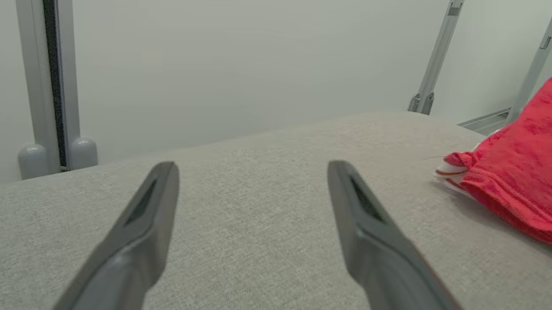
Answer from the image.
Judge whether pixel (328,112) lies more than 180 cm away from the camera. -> No.
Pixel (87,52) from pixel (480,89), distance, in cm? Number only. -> 132.8
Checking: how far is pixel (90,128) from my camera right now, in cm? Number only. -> 58.8
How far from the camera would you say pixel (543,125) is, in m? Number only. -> 0.319
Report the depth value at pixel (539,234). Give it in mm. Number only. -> 302
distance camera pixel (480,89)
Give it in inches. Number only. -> 54.2
